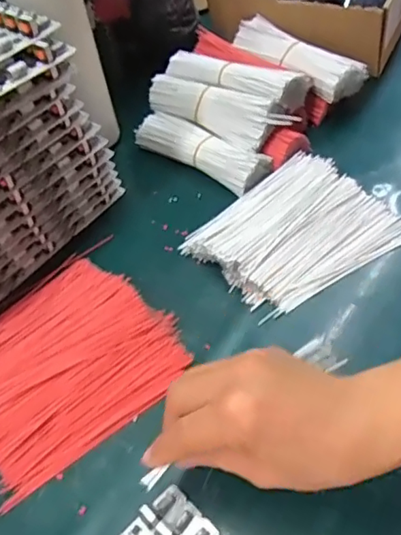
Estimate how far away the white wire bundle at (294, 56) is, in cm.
58.1
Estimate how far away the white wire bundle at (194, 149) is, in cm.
53.7
